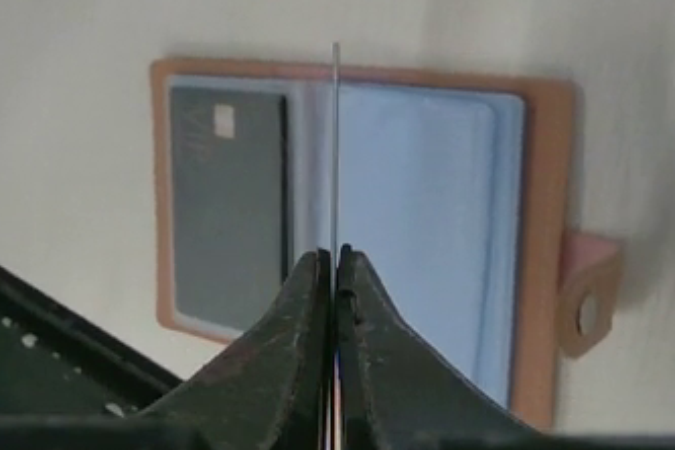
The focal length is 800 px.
**Question:** Which side of the fingers is the black credit card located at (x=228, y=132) on, and how far over? Roughly is fine.
**Answer:** left 4 cm

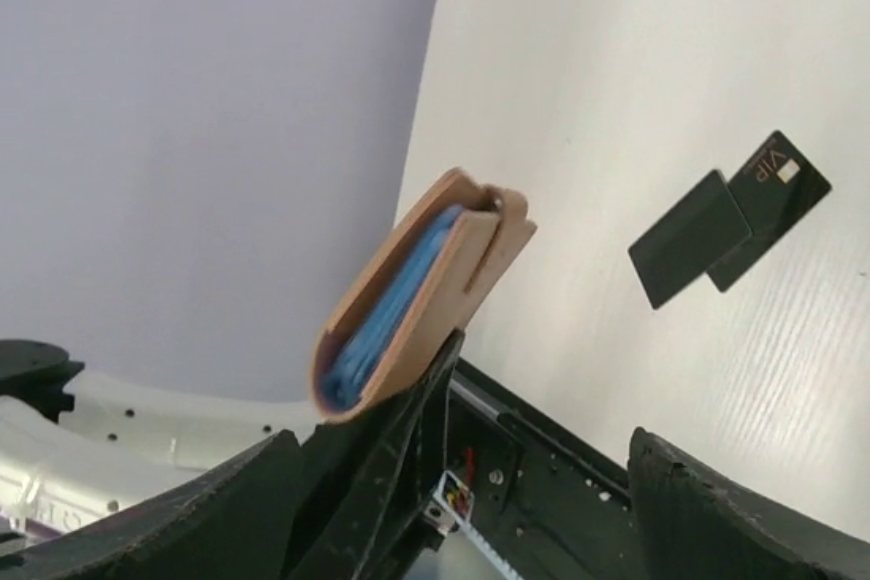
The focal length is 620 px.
**Question:** Which side of the fingers is the dark card located at (x=777, y=186) on, and how far over? Roughly is fine.
**Answer:** right 18 cm

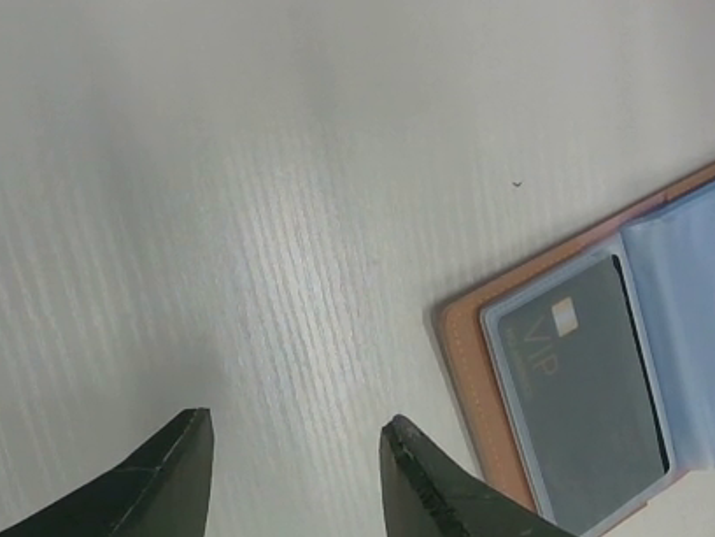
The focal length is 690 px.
**Question:** Which side of the fingers is the card holder located at (x=708, y=264) on, and how far over? Roughly is fine.
**Answer:** right 15 cm

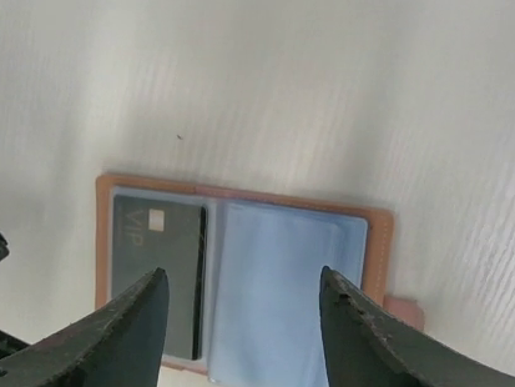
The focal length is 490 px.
**Question:** Which side of the fingers is the black credit card on, and how far over? Roughly is fine.
**Answer:** left 5 cm

